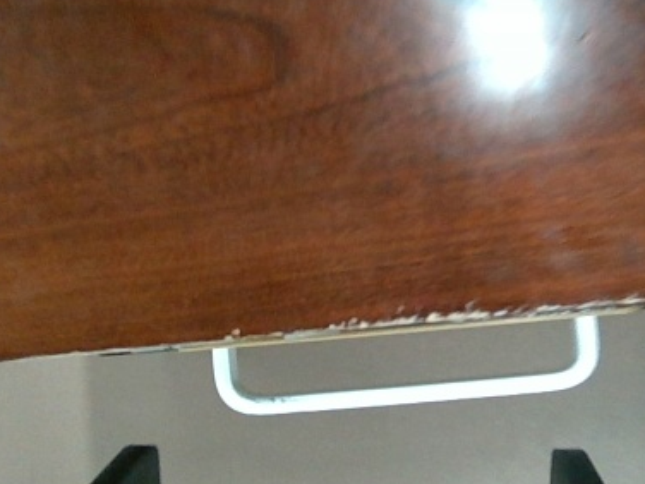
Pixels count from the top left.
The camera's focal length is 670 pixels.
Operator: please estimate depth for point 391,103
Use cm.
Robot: 24.1
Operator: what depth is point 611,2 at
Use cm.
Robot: 23.0
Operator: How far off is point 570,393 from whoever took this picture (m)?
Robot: 0.420
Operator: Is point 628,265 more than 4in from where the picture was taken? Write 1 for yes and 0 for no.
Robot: 1
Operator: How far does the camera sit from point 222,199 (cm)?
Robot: 25.0
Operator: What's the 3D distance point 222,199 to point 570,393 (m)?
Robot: 0.285
